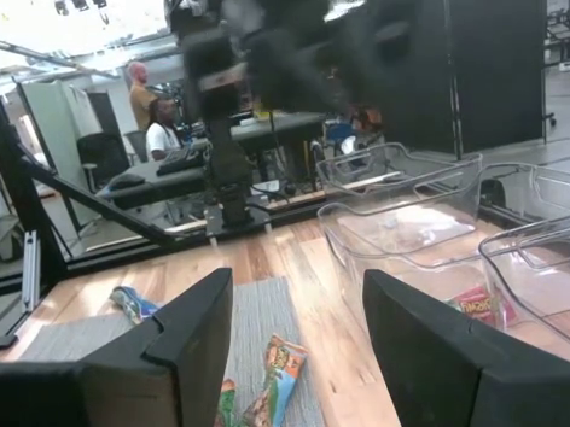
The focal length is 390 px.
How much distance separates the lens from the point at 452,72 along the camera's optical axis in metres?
3.573

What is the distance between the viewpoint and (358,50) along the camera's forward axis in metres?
0.298

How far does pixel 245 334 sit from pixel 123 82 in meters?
4.337

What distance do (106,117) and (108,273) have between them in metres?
4.030

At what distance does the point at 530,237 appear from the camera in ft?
1.042

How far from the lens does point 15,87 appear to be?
11.028 ft

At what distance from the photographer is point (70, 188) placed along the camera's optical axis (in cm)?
67.7

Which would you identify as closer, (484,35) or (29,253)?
(29,253)

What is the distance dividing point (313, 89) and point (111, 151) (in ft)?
15.093

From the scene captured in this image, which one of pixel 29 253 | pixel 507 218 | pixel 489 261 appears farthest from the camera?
pixel 29 253

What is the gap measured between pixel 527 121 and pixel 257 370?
414.8 centimetres

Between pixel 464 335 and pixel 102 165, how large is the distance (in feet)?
15.882

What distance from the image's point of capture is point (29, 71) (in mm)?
3777

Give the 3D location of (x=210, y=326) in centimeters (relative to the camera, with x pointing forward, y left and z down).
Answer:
(7.7, 1.5, 2.2)

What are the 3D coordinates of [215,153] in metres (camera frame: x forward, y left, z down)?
(0.692, 0.125, -0.107)

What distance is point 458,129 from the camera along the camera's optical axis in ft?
12.195

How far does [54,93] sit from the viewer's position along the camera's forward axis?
3.752 metres

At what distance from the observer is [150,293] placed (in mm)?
600

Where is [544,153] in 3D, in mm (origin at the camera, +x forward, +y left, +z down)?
(3569, -2285, -530)

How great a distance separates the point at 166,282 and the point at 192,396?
59.5cm

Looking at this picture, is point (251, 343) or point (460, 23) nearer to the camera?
point (251, 343)

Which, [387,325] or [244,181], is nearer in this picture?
[387,325]

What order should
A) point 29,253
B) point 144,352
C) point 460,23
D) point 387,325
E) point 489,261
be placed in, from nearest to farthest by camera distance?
point 144,352
point 387,325
point 489,261
point 29,253
point 460,23
